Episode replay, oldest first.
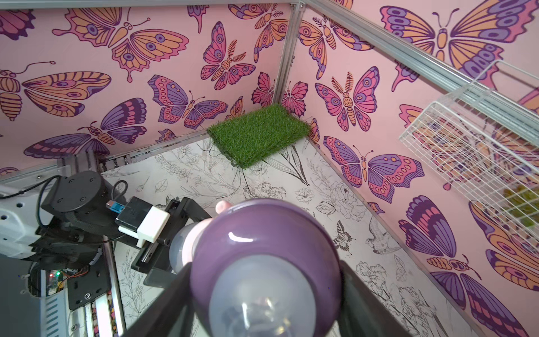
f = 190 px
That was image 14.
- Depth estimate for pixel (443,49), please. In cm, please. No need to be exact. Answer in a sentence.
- The camera is separated from pixel (443,49) by 40 cm.
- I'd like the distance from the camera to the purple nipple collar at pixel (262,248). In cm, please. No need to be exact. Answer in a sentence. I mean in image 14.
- From the lens, the purple nipple collar at pixel (262,248) is about 7 cm away.
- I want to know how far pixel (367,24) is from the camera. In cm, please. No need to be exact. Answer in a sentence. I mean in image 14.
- The range from the camera to pixel (367,24) is 47 cm.
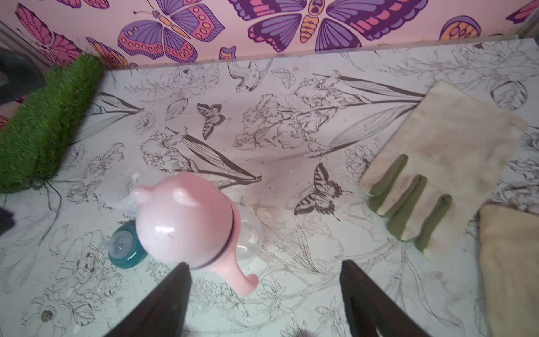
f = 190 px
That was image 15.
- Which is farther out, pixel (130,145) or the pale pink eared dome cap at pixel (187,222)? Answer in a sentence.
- Ranking pixel (130,145) and the pale pink eared dome cap at pixel (187,222) by depth, the farther comes out as pixel (130,145).
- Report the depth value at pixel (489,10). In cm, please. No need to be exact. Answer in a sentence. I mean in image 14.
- Looking through the camera, pixel (489,10) is about 34 cm away.
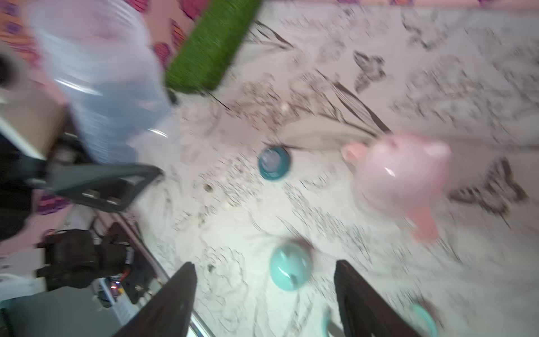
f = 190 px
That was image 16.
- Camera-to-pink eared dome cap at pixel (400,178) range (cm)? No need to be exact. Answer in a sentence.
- From the lens, the pink eared dome cap at pixel (400,178) is about 15 cm away.
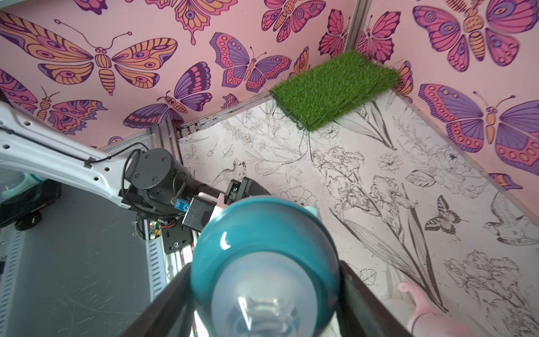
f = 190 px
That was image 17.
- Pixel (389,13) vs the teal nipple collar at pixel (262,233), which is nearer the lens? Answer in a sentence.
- Comparing how far pixel (389,13) and the teal nipple collar at pixel (262,233) are from the camera, the nearer is the teal nipple collar at pixel (262,233).
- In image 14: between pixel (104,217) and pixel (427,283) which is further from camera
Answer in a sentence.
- From the camera's viewpoint, the farther of pixel (104,217) and pixel (427,283) is pixel (427,283).
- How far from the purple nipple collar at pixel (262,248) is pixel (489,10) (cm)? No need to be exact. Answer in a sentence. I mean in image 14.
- The direct distance between pixel (489,10) and the purple nipple collar at pixel (262,248) works out to 56 cm.
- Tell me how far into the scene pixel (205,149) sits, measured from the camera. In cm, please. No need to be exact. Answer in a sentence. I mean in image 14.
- The depth of pixel (205,149) is 69 cm.
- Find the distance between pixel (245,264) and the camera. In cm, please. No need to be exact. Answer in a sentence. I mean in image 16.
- The distance between the lens and pixel (245,264) is 35 cm.
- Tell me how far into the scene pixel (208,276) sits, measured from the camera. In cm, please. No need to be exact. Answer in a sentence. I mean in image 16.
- Along the camera's viewing axis, pixel (208,276) is 37 cm out.
